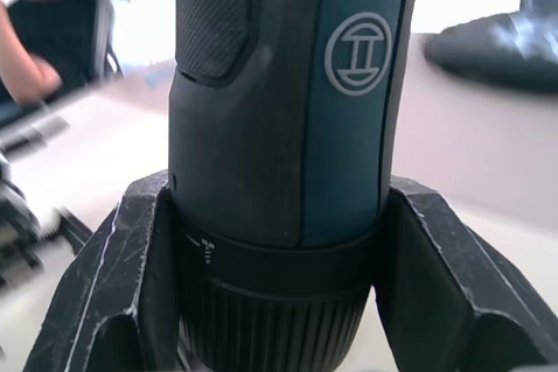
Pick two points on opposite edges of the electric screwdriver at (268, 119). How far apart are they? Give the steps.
True size ≈ 3.5 cm
Edges: (169, 116), (394, 124)
Size in pixels = √((394 − 169)² + (124 − 116)²) = 225 px
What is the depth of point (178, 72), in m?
0.07
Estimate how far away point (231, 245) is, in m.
0.07
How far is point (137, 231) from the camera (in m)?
0.07
